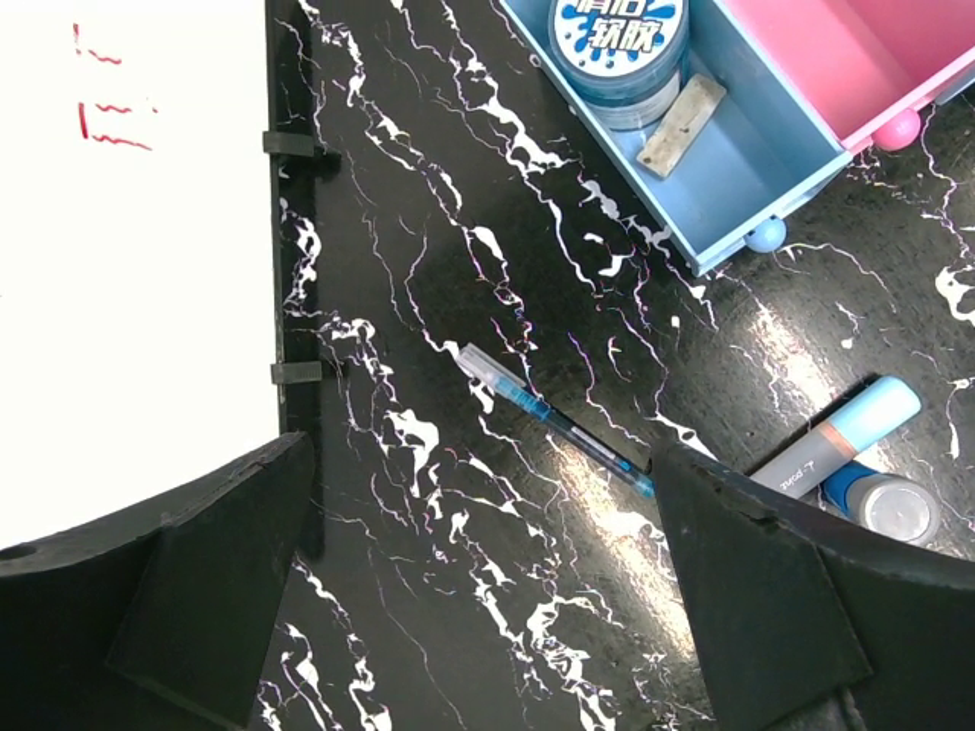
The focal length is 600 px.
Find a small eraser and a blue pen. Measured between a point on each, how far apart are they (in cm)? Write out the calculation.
Small eraser: pixel (695, 105), depth: about 31.8 cm
Blue pen: pixel (476, 361), depth: about 36.7 cm
Gap across the image: about 18.2 cm
Depth gap = 36.7 - 31.8 = 4.9 cm
Total distance = sqrt(gap across the image^2 + depth gap^2) = sqrt(18.2^2 + 4.9^2) = 18.8 cm
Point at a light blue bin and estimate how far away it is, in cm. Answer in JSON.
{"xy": [767, 153], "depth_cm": 31.9}
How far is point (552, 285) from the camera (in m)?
0.359
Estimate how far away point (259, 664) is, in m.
0.118
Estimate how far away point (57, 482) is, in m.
0.320
